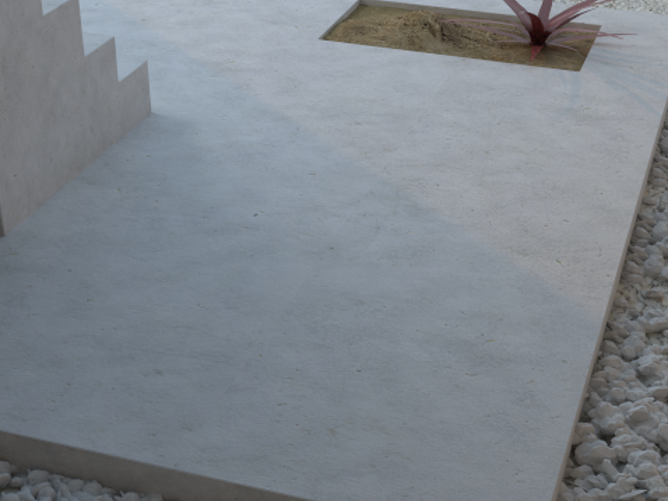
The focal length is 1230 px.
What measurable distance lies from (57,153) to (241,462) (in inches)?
56.9

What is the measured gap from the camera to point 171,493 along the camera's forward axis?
2.59 m

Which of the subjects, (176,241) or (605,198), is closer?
(176,241)

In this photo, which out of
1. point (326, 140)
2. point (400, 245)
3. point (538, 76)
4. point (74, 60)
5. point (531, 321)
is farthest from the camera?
point (538, 76)

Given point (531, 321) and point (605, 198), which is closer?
point (531, 321)

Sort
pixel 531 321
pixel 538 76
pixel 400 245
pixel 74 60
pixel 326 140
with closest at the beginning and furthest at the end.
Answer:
pixel 531 321
pixel 400 245
pixel 74 60
pixel 326 140
pixel 538 76

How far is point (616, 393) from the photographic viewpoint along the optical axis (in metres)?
2.89

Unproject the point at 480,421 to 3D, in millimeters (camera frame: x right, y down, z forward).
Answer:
(323, 379, 2709)

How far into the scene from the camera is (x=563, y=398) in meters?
2.79

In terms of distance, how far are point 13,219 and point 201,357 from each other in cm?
87

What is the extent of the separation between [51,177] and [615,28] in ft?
8.13

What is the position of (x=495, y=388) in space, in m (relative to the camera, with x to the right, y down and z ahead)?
(0.37, 0.32, 2.82)

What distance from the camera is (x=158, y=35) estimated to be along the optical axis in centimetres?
490

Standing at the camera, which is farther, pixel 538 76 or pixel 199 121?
pixel 538 76

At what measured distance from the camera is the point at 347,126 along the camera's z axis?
13.6 ft

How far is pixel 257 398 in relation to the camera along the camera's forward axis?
2.78 metres

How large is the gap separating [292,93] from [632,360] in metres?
1.76

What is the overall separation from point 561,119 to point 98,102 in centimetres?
153

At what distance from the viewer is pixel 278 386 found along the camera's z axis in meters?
2.82

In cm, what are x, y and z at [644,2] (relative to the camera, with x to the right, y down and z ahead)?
(141, -112, 568)

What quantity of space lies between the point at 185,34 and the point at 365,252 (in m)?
1.87

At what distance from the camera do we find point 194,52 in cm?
473

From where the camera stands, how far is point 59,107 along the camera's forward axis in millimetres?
3633
